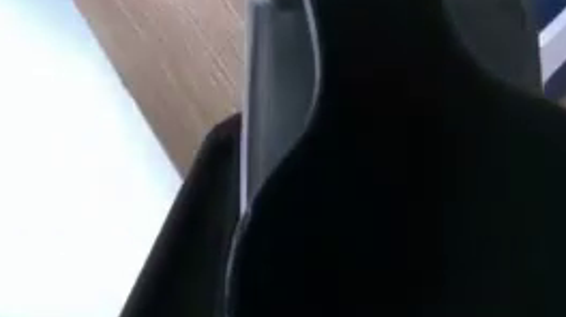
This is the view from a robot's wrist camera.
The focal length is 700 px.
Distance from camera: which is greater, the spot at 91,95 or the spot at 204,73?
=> spot at 91,95
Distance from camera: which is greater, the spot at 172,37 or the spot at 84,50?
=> spot at 84,50
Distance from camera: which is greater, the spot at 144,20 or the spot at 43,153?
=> spot at 43,153
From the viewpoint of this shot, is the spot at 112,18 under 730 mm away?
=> yes
